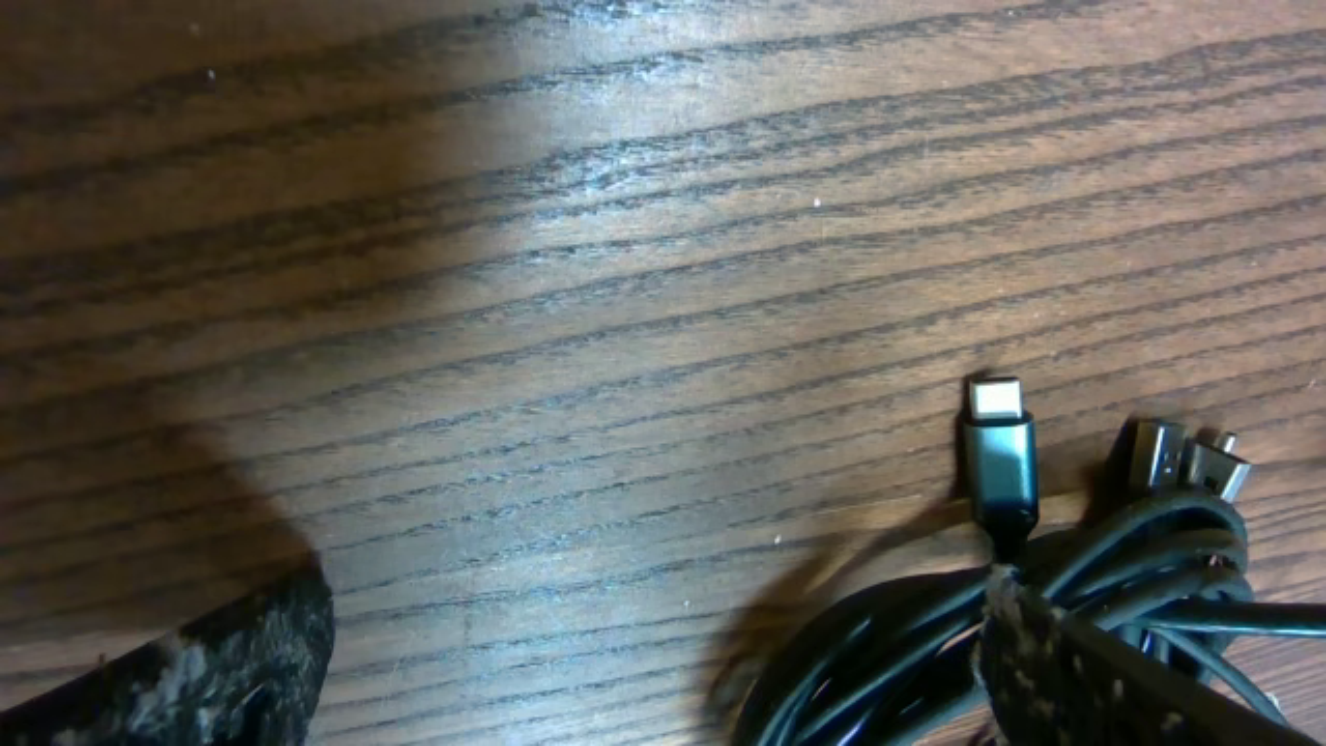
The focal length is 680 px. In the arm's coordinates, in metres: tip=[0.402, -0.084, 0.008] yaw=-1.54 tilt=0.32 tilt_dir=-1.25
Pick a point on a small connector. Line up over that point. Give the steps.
Small connector: pixel (997, 427)
Spot straight below the gripper: (629, 547)
Error right in the image ≈ 0.066 m
Error up in the image ≈ 0.014 m
Image right, in the arm's axes = (cos(yaw), sin(yaw)) = (cos(-1.54), sin(-1.54)) = (0.031, -1.000)
Image up, in the arm's axes = (-sin(yaw), cos(yaw)) = (1.000, 0.031)
Move = error right × image right + error up × image up = 0.066 × (0.031, -1.000) + 0.014 × (1.000, 0.031) = (0.016, -0.066) m
Target = tip + move = (0.402, -0.084) + (0.016, -0.066) = (0.418, -0.150) m
Length of the move = √(0.016² + (-0.066)²) = 0.068 m
Lined up to begin with (within 0.02 m)? 0.068 ≥ 0.02, so no
